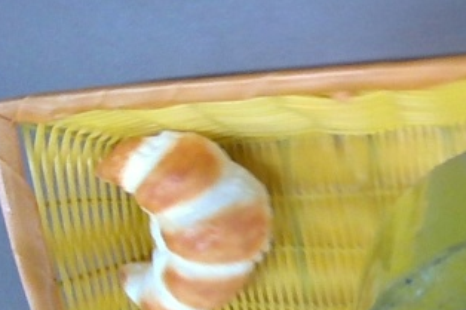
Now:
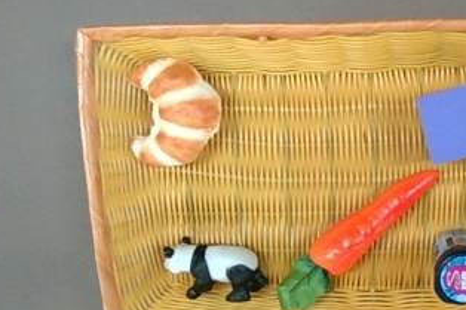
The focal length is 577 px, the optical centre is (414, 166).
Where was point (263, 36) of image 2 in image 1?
[342, 91]
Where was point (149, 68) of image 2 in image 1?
[132, 159]
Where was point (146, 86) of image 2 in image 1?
[131, 190]
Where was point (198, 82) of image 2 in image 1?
[224, 173]
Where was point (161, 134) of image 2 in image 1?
[171, 272]
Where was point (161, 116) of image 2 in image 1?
[166, 243]
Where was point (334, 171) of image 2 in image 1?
out of view
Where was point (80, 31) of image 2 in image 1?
out of view
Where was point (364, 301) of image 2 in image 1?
out of view
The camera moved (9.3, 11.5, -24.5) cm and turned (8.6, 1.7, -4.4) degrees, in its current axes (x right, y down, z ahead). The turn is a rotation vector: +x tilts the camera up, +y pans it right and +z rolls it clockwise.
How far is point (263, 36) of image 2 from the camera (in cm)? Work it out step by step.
In image 1: (342, 91)
Lens distortion: small
Corrected for the turn = (342, 91) rotated by (-8.6, -1.7, 4.4) degrees = (328, 172)
Shift in y = 172 - 36 = 136 px
Pixels from centre = 172 - 166 = 6 px
Depth = (focal length * move down - pixels from centre * move ahead) / shift = (577 * 11.5 - 6 * (-24.5)) / 136 = (6635.5 - (-147)) / 136 = 6782.5 / 136 = 49.9 cm
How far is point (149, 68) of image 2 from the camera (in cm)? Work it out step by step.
In image 1: (132, 159)
Lens distortion: small
Corrected for the turn = (132, 159) rotated by (-8.6, -1.7, 4.4) degrees = (107, 224)
Shift in y = 224 - 68 = 156 px
Pixels from centre = 224 - 166 = 58 px
Depth = (focal length * move down - pixels from centre * move ahead) / shift = (577 * 11.5 - 58 * (-24.5)) / 156 = (6635.5 - (-1421)) / 156 = 8056.5 / 156 = 51.6 cm
